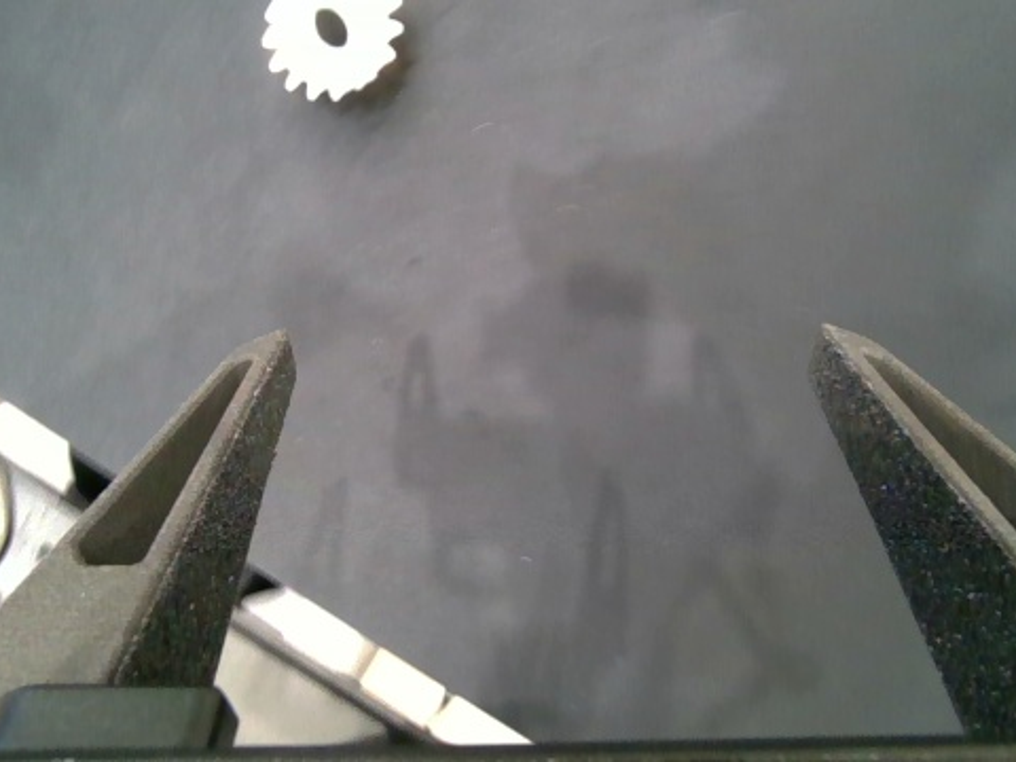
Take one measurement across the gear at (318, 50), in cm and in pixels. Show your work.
Actual size ≈ 4.0 cm
Edges: (274, 50), (394, 50)
Apparent size = 394 - 274 = 120 px
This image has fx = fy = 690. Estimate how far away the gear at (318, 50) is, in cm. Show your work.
Distance = focal length · actual size / apparent size = 690 · 4.0 / 120 = 23.0 cm
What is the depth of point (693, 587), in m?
0.261
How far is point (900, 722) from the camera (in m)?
0.260
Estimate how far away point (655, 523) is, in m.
0.259
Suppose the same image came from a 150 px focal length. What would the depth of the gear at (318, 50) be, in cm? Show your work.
Distance = focal length · actual size / apparent size = 150 · 4.0 / 120 = 5.0 cm
